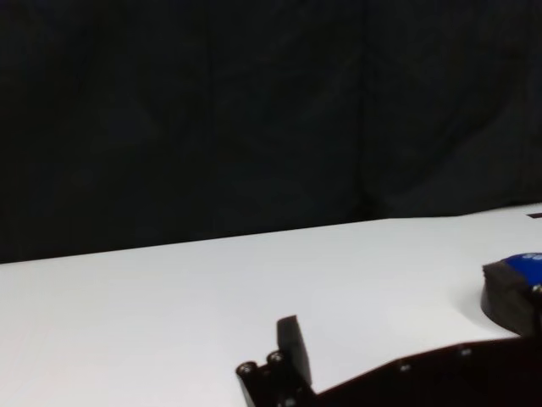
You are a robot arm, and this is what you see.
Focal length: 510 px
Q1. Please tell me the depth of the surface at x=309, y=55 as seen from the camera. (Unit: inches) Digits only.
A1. 20.2

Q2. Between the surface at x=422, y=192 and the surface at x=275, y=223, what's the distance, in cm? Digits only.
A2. 17.3

